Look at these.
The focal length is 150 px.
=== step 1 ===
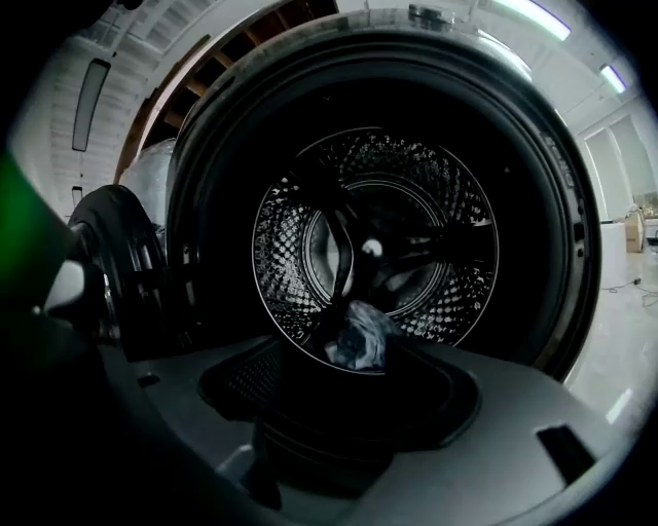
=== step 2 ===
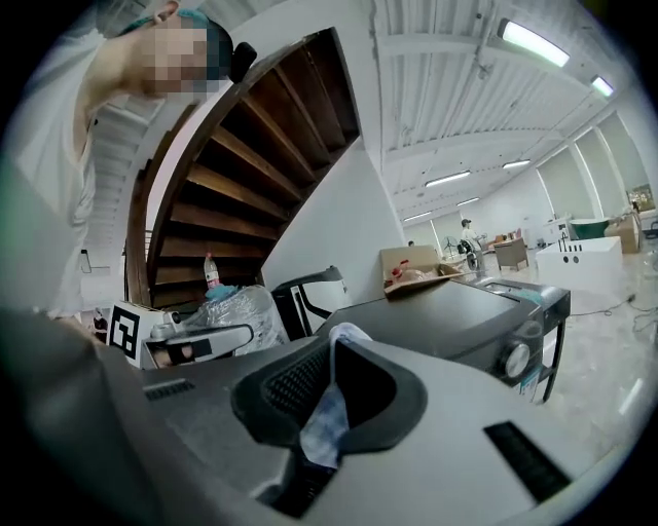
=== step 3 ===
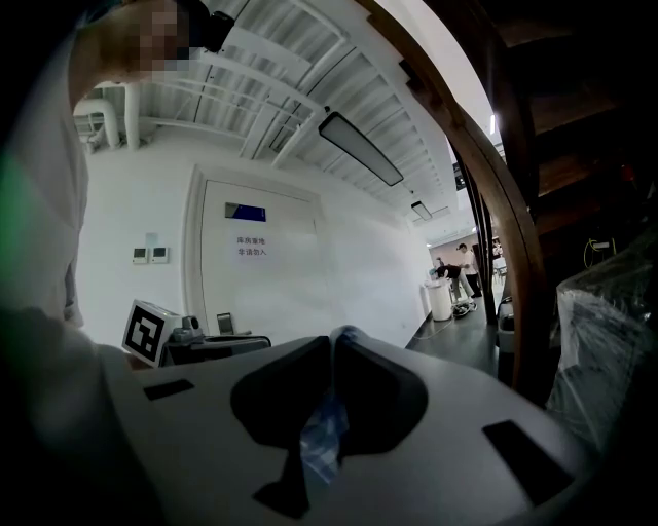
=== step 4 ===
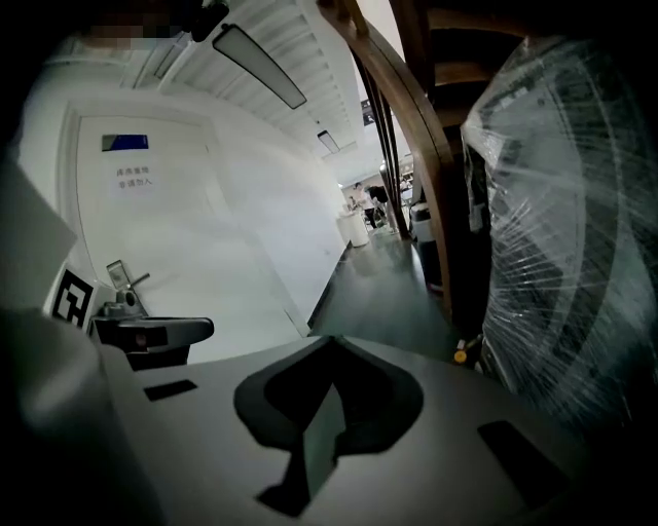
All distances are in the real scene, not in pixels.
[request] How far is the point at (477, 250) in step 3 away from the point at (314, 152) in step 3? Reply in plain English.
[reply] Somewhere around 2.579 m.
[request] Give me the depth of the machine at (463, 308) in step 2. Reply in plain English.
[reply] It's 0.321 m away.
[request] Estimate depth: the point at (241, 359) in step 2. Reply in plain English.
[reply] Roughly 0.062 m from the viewpoint.
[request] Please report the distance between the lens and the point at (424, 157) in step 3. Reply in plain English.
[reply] Close to 1.701 m.
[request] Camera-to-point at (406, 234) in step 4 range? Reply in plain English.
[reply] Roughly 2.631 m.
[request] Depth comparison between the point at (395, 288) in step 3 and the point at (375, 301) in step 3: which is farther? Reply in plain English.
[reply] The point at (395, 288) in step 3.
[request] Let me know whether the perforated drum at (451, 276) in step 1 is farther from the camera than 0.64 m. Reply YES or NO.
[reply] NO
